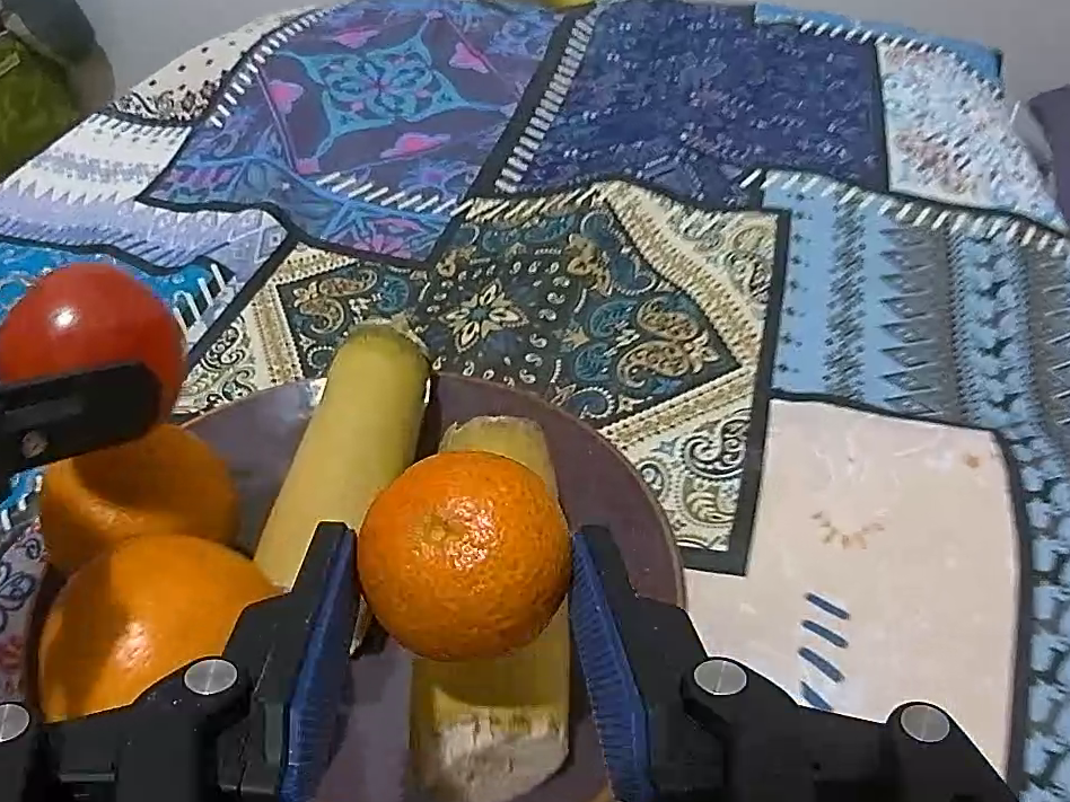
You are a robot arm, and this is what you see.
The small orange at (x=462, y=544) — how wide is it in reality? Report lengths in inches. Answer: Best guess: 1.3 in.
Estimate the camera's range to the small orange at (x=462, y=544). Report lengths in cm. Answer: It's 10.4 cm away.
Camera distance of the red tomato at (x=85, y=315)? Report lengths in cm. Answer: The depth is 14.9 cm.
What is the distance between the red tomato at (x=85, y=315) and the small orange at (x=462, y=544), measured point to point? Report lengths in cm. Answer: Straight line: 10.8 cm.
